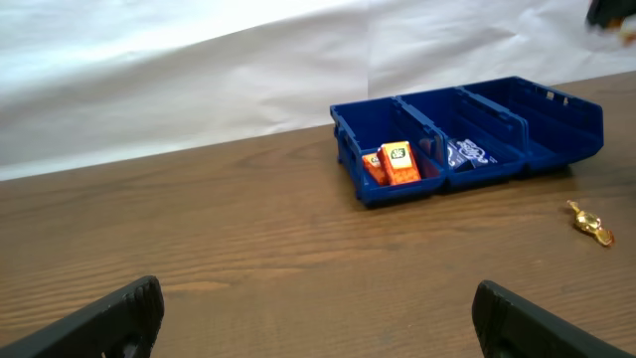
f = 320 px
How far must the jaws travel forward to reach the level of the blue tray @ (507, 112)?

33 centimeters

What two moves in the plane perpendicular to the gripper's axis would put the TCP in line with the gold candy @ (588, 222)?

27 centimeters to the right / 11 centimeters down

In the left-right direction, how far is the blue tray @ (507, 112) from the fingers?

22 centimeters to the right

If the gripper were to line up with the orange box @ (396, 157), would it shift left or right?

right

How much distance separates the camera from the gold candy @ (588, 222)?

32 centimeters

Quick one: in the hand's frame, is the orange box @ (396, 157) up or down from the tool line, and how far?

8 centimeters down

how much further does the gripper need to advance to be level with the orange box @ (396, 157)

30 centimeters

